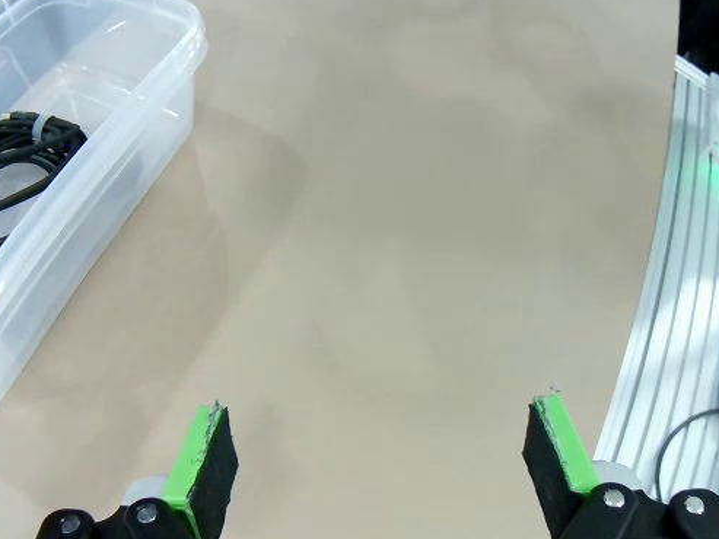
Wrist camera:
What's the camera's distance to the surface at (245, 210)? The camera is 39.9 cm from the surface at (245, 210).
Seen from the camera, which is farther off, the surface at (285, 169) or the surface at (124, 187)? The surface at (285, 169), by depth.
Please give distance of the surface at (21, 302) from the surface at (111, 169). About 10.1 cm apart.
How much distance separates the camera from the surface at (302, 391)? It's about 34.5 cm away.
depth from camera for the surface at (21, 302) Approximately 27.5 cm.
Check whether the distance from the camera to the surface at (111, 169) exceeds 10 cm. Reply YES or NO. YES
Please tell me the depth of the surface at (9, 423) as seen from the camera. Close to 30.3 cm.
